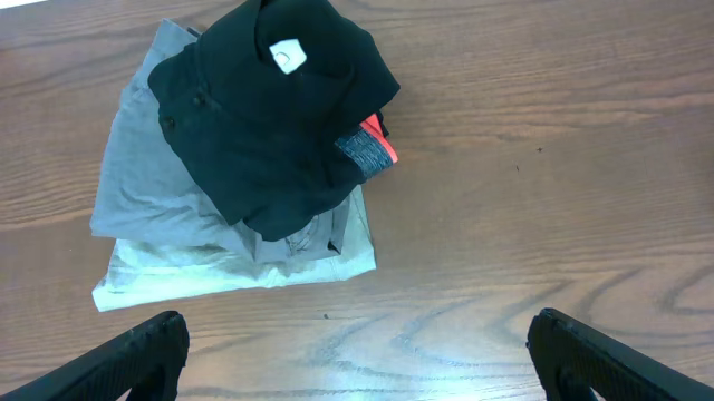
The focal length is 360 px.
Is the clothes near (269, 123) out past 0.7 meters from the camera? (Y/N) N.
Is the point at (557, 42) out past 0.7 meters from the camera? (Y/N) N.
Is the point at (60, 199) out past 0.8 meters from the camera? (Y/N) N.
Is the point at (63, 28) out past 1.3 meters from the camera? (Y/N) N.
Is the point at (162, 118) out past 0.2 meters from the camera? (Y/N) Y.
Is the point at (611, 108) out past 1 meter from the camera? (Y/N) N.
